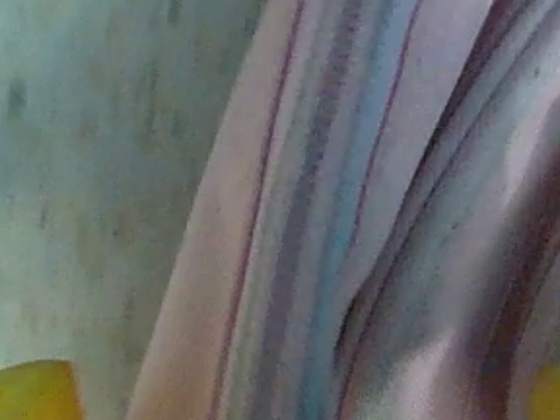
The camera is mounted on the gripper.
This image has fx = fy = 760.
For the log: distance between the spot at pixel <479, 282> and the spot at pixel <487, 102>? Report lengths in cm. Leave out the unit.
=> 2.6
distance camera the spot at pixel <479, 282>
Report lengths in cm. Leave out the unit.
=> 10.9
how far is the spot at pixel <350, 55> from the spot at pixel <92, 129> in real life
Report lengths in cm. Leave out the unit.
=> 5.0
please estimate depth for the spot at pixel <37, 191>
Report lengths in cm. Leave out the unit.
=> 12.0
